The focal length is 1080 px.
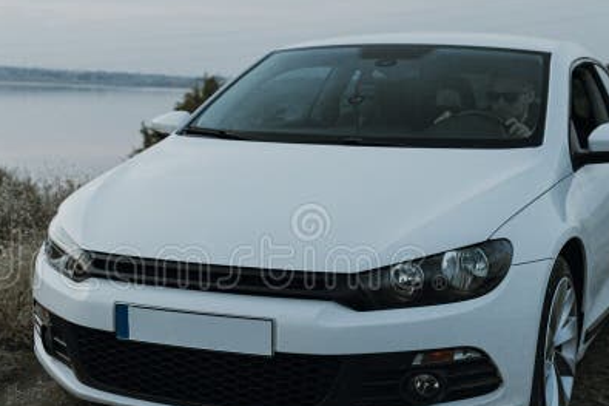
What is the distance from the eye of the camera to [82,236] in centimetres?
372

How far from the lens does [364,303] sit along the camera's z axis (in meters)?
3.40

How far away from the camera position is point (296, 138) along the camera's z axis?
453 centimetres

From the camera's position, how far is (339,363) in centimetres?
336

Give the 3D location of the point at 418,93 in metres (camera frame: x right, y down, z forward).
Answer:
(0.49, -0.47, 4.76)

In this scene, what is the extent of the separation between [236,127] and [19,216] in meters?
3.55

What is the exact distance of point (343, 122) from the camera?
4.66 meters

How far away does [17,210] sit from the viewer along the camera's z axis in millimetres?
7985

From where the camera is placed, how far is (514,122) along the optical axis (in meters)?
4.50

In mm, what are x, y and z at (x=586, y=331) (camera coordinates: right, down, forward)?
(1109, 507, 4365)

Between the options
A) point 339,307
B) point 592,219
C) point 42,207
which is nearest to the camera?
point 339,307

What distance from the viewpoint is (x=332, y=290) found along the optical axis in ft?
11.1

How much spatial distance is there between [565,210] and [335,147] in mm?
911

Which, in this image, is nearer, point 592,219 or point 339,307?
point 339,307

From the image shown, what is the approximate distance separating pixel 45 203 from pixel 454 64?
179 inches

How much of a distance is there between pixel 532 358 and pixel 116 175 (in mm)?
1730

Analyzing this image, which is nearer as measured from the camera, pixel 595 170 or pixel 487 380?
pixel 487 380

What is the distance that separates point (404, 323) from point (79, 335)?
1.12 metres

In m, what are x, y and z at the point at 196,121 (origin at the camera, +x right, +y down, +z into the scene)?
(-0.49, -0.37, 4.95)

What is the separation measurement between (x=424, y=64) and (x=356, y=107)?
1.42ft

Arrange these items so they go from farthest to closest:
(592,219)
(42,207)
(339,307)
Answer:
(42,207) > (592,219) > (339,307)

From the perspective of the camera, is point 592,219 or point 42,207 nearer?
point 592,219

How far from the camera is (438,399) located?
3483 millimetres
